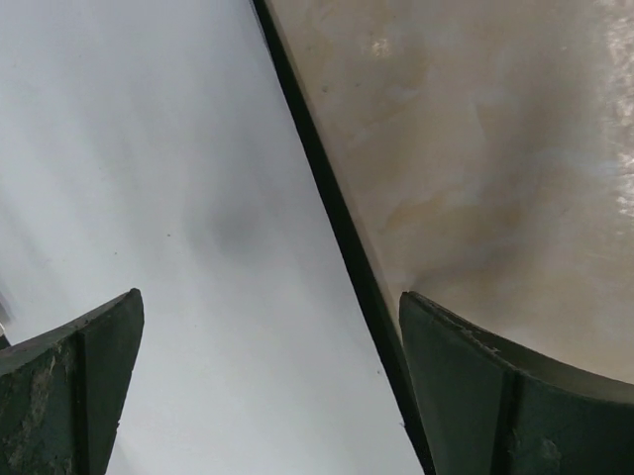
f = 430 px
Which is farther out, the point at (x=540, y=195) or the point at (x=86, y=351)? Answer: the point at (x=540, y=195)
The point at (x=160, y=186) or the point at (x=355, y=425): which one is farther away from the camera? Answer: the point at (x=355, y=425)
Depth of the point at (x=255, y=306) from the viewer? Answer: approx. 0.18 metres
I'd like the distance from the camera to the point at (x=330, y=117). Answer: approx. 0.13 metres
